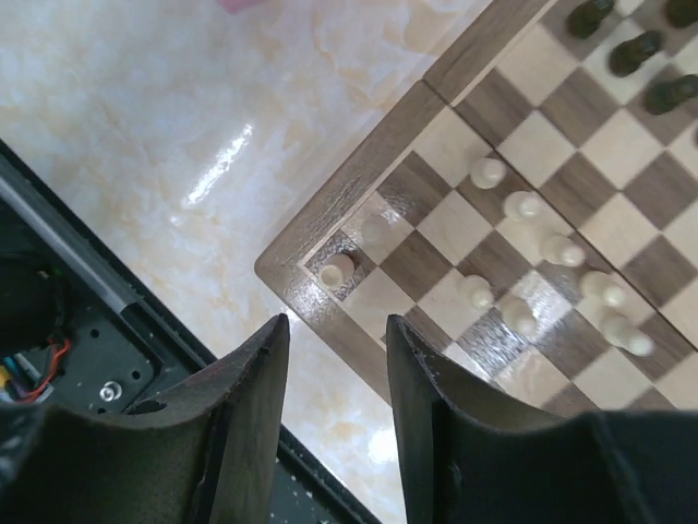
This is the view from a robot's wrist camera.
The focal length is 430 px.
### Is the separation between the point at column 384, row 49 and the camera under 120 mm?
no

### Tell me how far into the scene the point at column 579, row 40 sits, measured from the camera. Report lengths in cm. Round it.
21 cm

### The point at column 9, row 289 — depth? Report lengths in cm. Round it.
26 cm

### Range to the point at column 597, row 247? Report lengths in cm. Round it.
23 cm

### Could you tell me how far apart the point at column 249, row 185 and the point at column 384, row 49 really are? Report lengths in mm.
116 mm

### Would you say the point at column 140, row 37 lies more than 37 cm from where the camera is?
no

